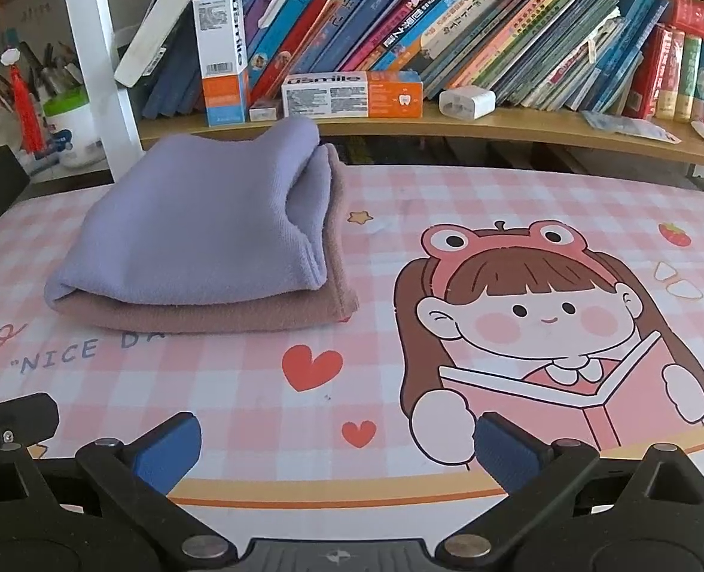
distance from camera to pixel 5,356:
25 centimetres
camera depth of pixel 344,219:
36 centimetres
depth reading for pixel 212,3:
36 centimetres
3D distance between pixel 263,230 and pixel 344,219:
11 centimetres
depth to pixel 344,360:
25 centimetres
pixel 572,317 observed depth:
27 centimetres
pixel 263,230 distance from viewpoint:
26 centimetres
